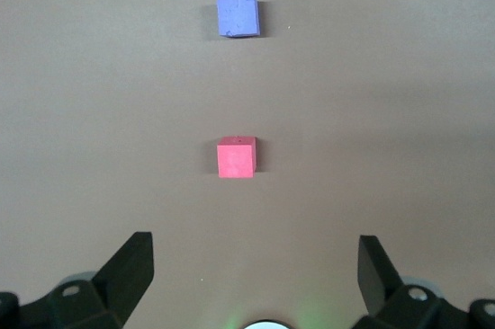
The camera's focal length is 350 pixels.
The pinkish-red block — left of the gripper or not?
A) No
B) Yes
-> B)
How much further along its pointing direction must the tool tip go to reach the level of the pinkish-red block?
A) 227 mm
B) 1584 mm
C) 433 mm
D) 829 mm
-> C)
